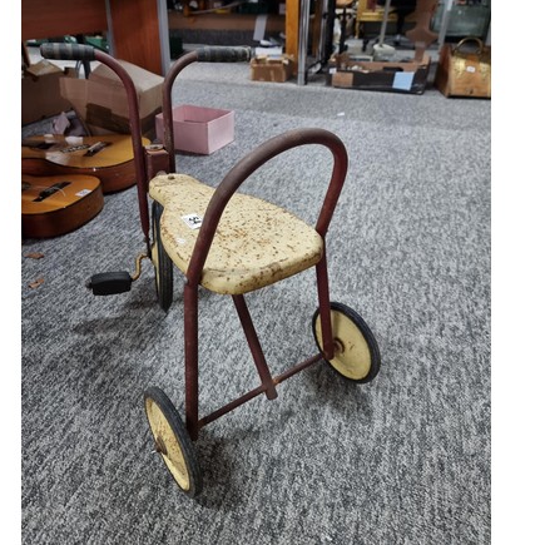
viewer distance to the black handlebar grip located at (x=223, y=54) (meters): 1.21
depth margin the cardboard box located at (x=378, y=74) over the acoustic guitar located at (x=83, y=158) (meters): 1.21
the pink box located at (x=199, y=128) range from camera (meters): 2.20
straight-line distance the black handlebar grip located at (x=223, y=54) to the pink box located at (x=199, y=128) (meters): 1.00
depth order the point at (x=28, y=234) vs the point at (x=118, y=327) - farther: point at (x=28, y=234)
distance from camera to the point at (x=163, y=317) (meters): 1.41
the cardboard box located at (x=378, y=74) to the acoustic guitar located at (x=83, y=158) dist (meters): 1.86
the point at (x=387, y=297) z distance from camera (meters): 1.47
